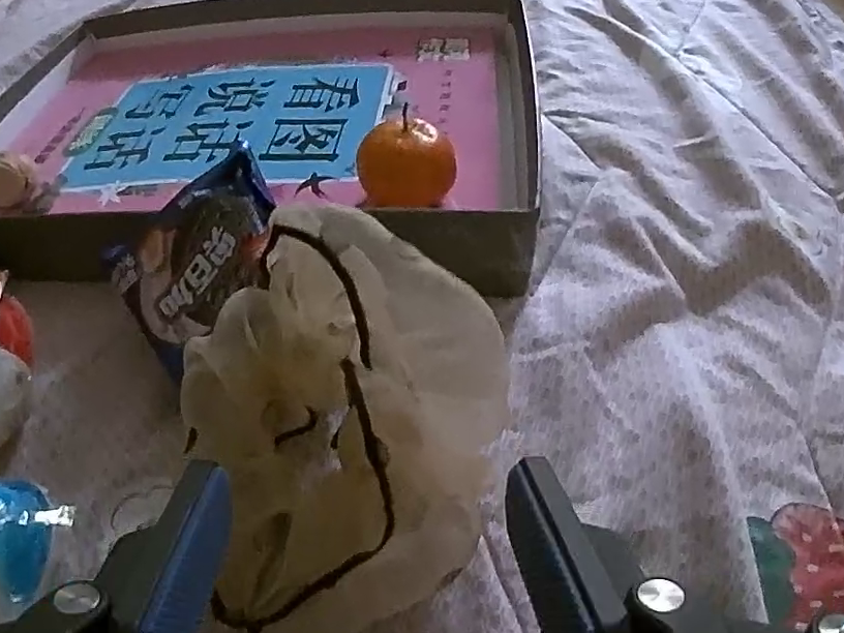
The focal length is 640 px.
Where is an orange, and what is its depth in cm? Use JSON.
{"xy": [405, 162], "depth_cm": 23.1}
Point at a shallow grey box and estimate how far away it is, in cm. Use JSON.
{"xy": [480, 246], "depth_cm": 21.1}
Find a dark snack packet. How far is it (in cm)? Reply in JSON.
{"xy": [199, 251], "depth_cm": 19.1}
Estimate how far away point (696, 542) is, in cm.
14.9
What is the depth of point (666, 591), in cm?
7.5
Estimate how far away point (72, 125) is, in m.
0.341
